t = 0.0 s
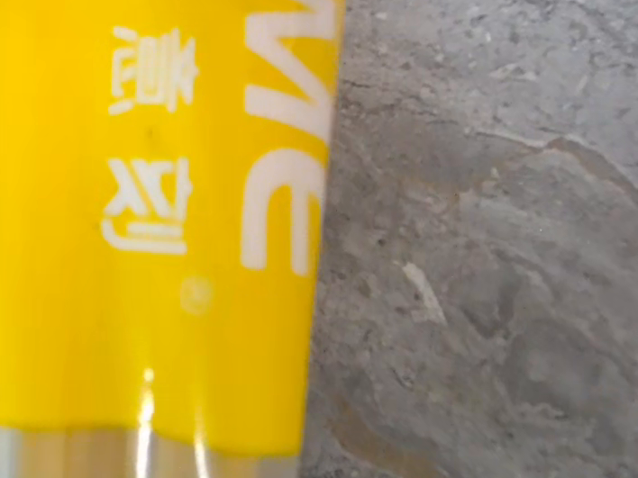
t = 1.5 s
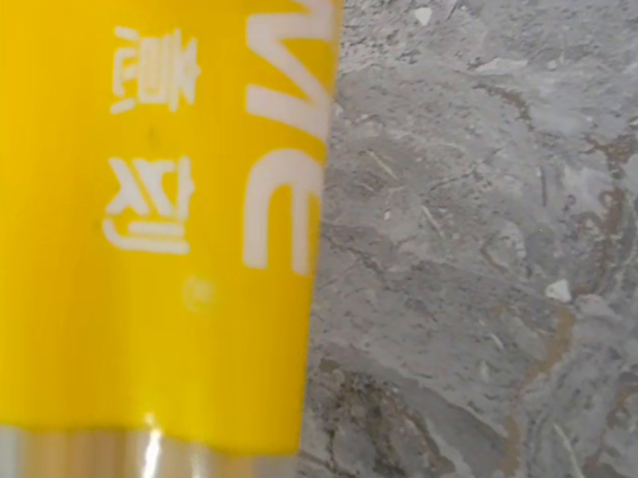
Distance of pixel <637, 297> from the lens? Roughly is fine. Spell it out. two hundred eleven millimetres
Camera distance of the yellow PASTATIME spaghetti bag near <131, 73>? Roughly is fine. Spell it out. seventy-one millimetres
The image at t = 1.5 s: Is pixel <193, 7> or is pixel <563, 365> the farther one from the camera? pixel <563, 365>
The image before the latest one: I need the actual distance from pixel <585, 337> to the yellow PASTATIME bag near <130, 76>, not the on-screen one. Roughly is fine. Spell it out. one hundred fourteen millimetres
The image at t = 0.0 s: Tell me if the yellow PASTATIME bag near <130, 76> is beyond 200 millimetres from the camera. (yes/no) no
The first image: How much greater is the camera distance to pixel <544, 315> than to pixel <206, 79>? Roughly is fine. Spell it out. seventy-seven millimetres
